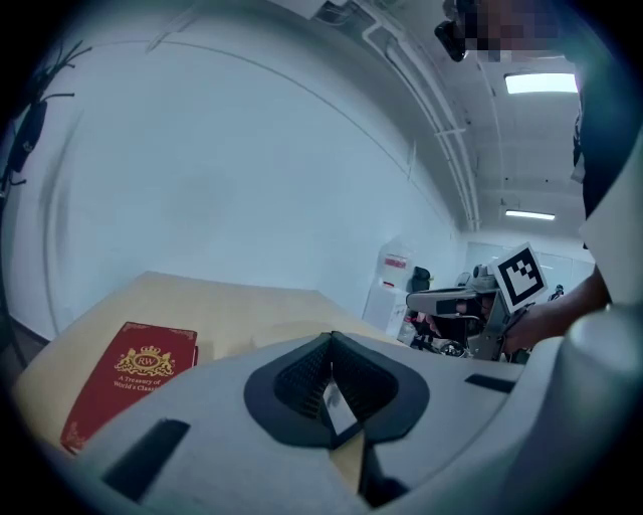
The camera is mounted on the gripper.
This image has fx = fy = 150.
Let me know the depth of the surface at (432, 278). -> 226.3 cm
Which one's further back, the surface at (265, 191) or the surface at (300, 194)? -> The surface at (300, 194)
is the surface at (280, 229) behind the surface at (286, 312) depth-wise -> Yes
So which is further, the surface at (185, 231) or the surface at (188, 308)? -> The surface at (185, 231)
